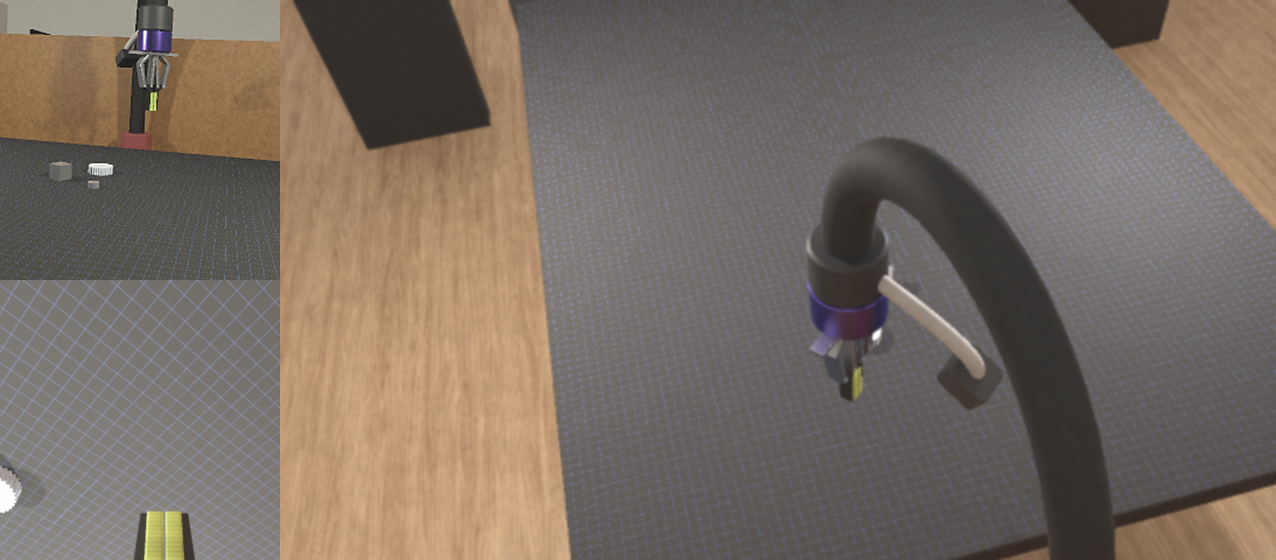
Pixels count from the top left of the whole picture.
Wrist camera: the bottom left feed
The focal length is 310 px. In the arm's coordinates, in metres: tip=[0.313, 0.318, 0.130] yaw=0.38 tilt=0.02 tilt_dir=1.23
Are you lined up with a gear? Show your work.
Gear: pixel (1, 487)
Where the gripper would land: (161, 406)
Offset right in the picture ≈ -0.126 m
Offset up in the picture ≈ -0.064 m
Picture right, in the arm's axes = (cos(yaw), sin(yaw)) = (cos(0.38), sin(0.38)) = (0.929, 0.371)
Picture up, in the arm's axes = (-sin(yaw), cos(yaw)) = (-0.371, 0.929)
Move = offset right · picture right + offset up · picture up = -0.126 · (0.929, 0.371) + (-0.064) · (-0.371, 0.929) = (-0.093, -0.106) m
New position = tip + move = (0.313, 0.318) + (-0.093, -0.106) = (0.220, 0.212) m
Distance to move = √((-0.093)² + (-0.106)²) = 0.141 m
Lined up (within 0.02 m)? 0.141 ≥ 0.02, so no
